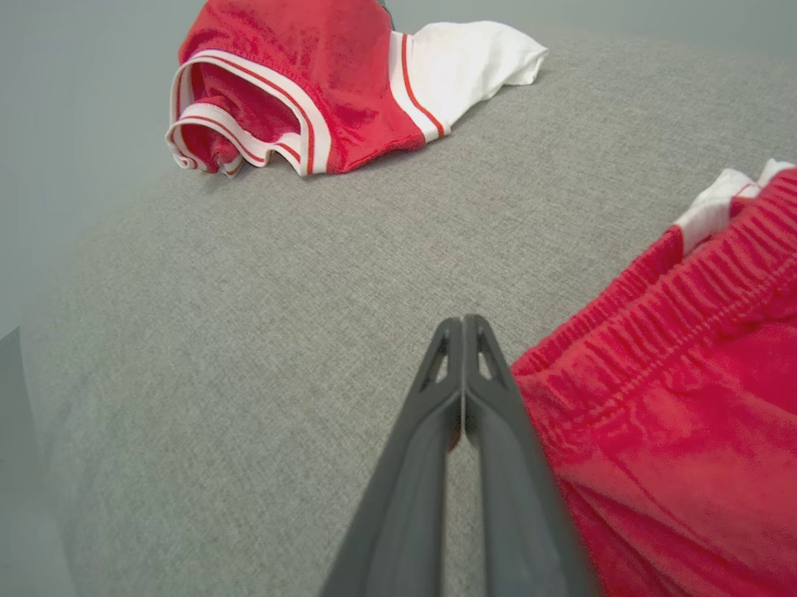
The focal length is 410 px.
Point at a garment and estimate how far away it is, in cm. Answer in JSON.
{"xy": [309, 85], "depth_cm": 26.8}
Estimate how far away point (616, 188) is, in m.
0.189
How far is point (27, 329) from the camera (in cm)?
27.0
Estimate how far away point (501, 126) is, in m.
0.244
